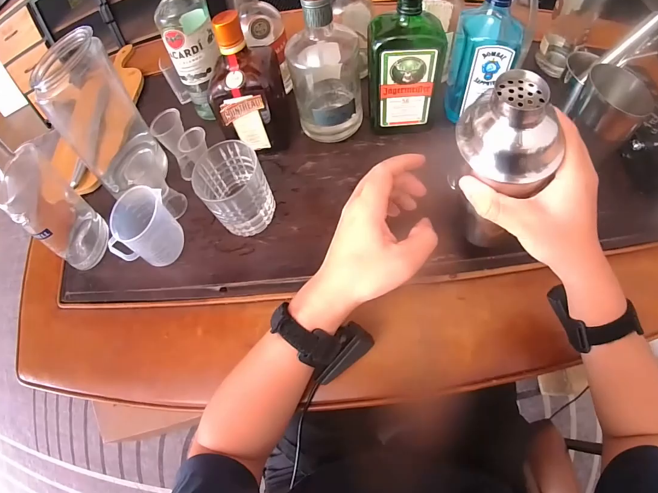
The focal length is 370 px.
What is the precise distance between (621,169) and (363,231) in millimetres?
479

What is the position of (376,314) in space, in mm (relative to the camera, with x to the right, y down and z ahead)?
(51, 76, 407)

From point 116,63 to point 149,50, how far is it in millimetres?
83

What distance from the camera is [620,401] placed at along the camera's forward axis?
238 mm

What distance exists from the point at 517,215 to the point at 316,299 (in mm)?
175

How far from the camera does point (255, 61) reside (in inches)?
16.04

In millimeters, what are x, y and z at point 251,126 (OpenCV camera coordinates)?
(-113, -160, 487)

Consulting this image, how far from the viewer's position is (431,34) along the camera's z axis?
365 mm

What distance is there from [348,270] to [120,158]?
16.81 inches

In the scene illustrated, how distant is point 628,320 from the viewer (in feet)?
0.79

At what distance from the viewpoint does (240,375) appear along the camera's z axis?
321mm

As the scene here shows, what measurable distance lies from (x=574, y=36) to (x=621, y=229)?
1.104 feet

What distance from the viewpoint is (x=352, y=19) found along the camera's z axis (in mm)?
509

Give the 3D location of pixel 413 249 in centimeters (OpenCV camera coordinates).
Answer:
(6.7, 0.2, 28.8)

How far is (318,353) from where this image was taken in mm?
321

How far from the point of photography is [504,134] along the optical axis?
22.5cm

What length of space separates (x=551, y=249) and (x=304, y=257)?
0.936 ft

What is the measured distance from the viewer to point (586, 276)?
0.24m
